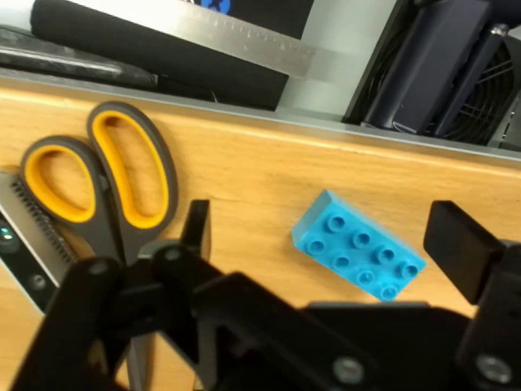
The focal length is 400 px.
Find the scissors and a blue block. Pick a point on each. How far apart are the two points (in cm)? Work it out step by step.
Scissors: at (137, 233), depth ≈ 21.8 cm
Blue block: at (357, 247), depth ≈ 21.1 cm
Difference across the image ≈ 11.9 cm
Depth difference = 21.8 - 21.1 = 0.7 cm
Distance = √(difference across the image² + depth difference²) = √(11.9² + 0.7²) = 11.9 cm
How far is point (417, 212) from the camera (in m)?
0.225
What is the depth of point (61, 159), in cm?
21.1
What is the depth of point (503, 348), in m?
0.072
